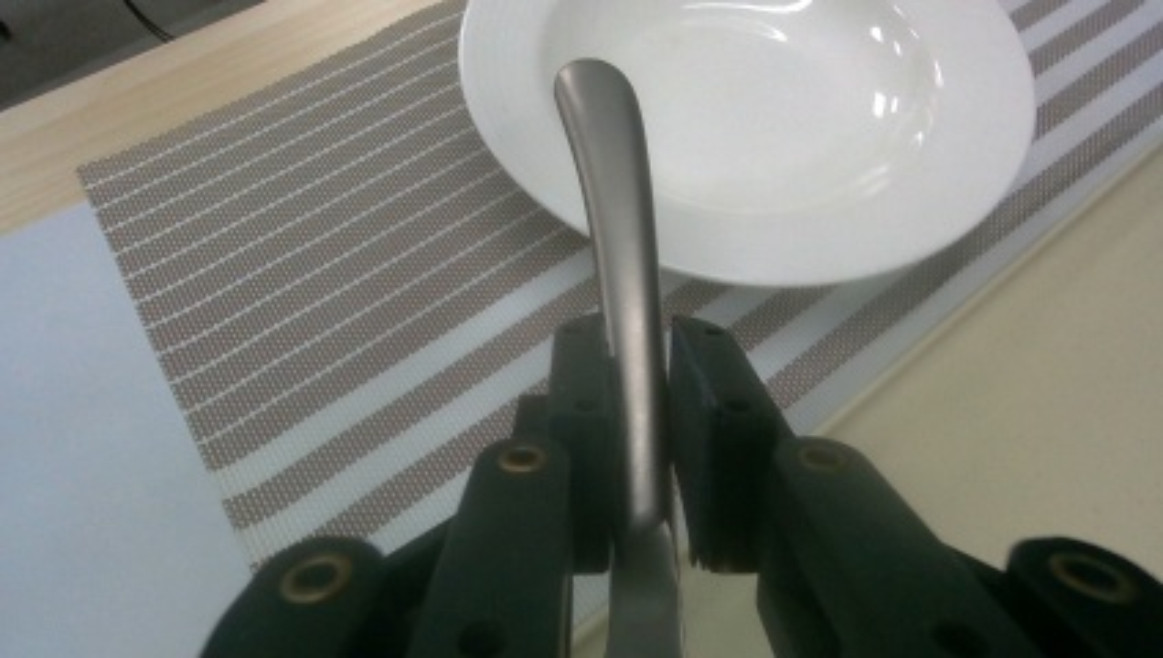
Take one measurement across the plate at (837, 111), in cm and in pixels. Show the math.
Real size ~ 18.4 cm
Edges: (486, 142), (1027, 142)
Size in the image = 1027 - 486 = 541 px
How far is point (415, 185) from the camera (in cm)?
23.4
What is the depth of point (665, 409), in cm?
9.3
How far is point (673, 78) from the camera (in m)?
0.25
